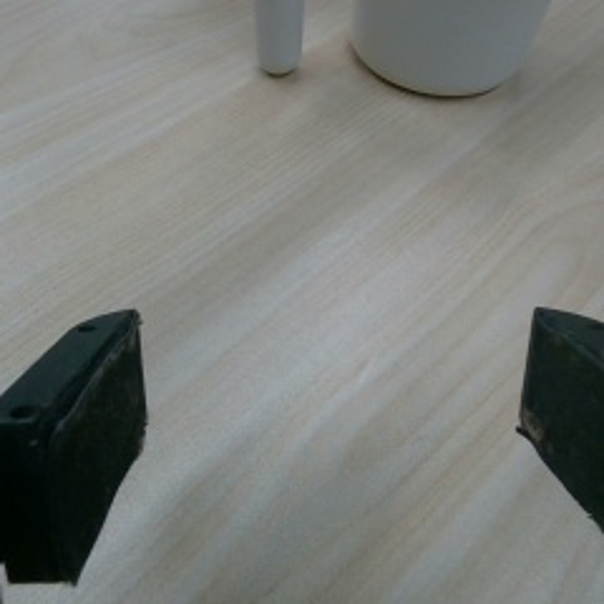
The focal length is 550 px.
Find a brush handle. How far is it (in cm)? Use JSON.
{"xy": [278, 46], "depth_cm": 20.2}
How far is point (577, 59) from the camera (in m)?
0.23
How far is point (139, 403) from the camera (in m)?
0.10
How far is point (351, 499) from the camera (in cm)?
12.6
